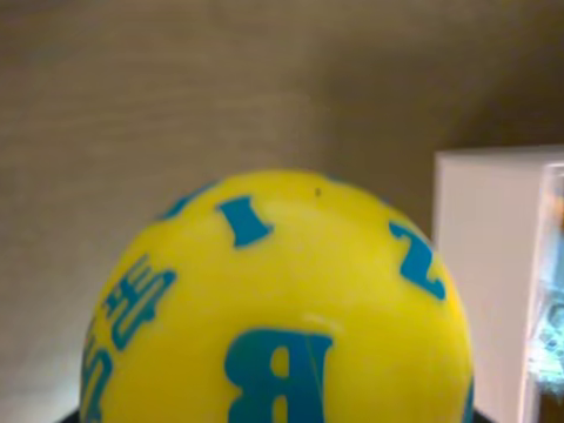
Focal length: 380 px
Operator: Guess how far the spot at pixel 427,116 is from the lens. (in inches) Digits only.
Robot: 9.5
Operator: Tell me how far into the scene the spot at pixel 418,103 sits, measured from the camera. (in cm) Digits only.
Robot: 24.1
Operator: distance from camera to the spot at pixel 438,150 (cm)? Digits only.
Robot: 24.6
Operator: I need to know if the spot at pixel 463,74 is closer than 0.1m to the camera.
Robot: No.
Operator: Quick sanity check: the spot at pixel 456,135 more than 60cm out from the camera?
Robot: No.
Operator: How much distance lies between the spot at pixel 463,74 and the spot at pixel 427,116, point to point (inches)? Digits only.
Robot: 1.3
